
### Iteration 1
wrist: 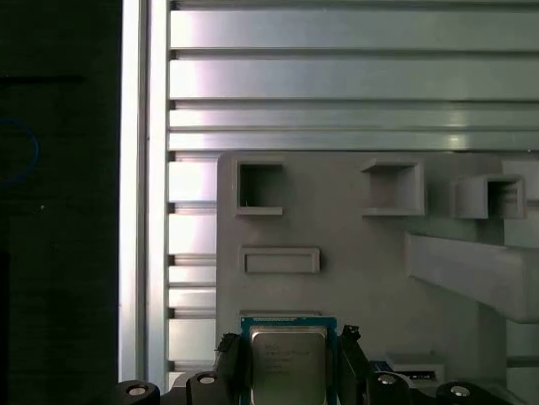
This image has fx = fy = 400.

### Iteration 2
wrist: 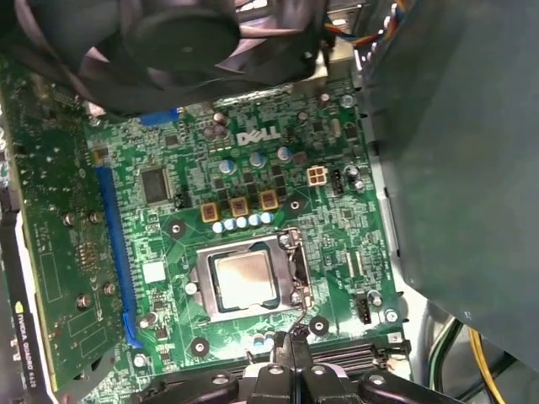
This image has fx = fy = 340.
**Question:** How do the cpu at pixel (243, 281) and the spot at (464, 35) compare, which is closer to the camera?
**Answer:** The spot at (464, 35)

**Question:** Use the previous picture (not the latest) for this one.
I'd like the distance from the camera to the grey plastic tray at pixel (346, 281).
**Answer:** 29.8 centimeters

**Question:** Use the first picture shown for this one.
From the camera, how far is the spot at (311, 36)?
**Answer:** 30.9 centimeters

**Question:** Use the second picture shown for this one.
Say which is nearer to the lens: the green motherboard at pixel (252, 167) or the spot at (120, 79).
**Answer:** The spot at (120, 79)

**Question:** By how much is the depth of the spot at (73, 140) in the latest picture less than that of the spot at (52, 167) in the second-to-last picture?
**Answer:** 97.8 centimeters

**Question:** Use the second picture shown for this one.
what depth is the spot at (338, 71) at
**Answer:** 19.2 centimeters

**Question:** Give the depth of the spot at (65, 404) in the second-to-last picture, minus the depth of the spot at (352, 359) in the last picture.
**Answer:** 94.7 centimeters

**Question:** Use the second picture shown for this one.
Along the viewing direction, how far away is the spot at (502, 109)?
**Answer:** 8.9 centimeters

